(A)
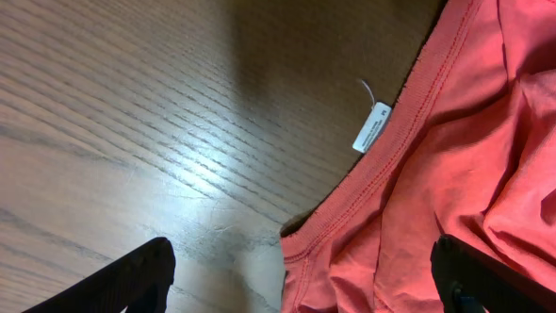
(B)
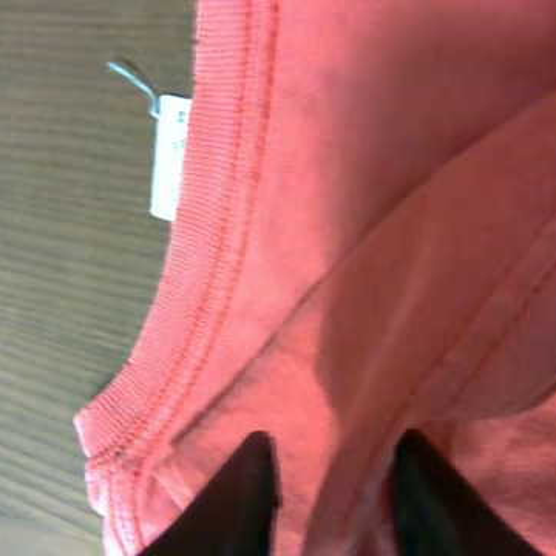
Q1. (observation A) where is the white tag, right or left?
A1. Right.

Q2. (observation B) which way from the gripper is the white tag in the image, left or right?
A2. Left.

